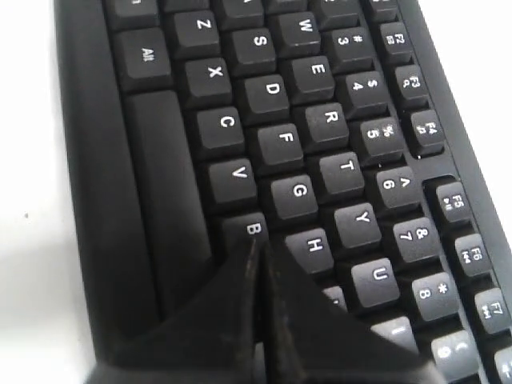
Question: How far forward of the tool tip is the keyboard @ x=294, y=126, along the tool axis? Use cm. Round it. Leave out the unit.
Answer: 4

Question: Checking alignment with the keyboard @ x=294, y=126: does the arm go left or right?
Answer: right

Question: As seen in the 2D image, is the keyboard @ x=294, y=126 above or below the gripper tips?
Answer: above

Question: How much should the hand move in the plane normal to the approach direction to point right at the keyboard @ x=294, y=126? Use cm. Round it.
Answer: right by 1, then up by 4

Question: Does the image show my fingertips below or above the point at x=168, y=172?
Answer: below

